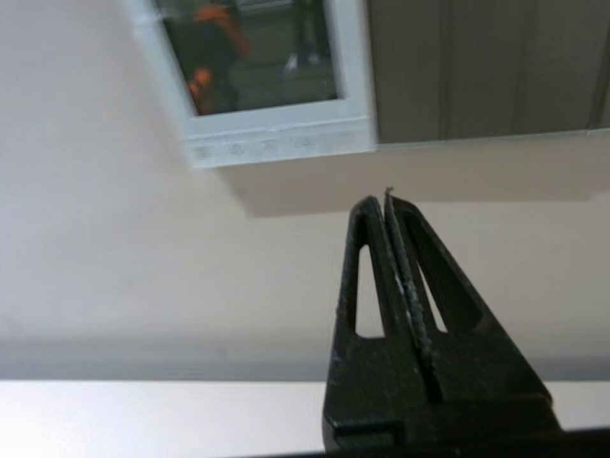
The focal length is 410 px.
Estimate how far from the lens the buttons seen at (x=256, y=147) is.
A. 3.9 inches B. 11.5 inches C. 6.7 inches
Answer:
C. 6.7 inches
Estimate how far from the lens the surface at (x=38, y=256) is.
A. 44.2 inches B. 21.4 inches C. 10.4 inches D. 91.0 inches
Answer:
C. 10.4 inches
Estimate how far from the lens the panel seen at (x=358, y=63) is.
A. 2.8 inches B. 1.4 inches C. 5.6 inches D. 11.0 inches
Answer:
C. 5.6 inches
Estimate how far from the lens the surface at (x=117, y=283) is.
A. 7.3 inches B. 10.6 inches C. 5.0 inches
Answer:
B. 10.6 inches
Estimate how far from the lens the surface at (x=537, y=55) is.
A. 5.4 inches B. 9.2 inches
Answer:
A. 5.4 inches
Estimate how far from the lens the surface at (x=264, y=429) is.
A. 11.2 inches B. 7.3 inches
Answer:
A. 11.2 inches
